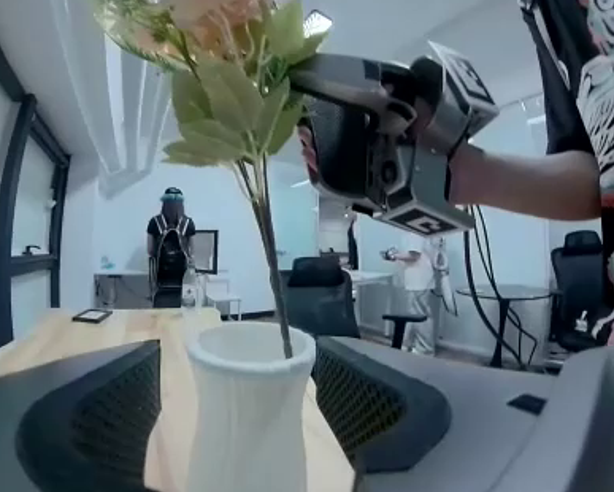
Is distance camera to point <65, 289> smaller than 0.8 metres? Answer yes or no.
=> No.
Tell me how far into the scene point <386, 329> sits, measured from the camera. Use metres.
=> 2.983 metres.
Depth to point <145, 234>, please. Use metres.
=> 2.436 metres.
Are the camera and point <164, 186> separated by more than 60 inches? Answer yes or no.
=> Yes.
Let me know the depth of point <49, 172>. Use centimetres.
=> 104.2 centimetres.
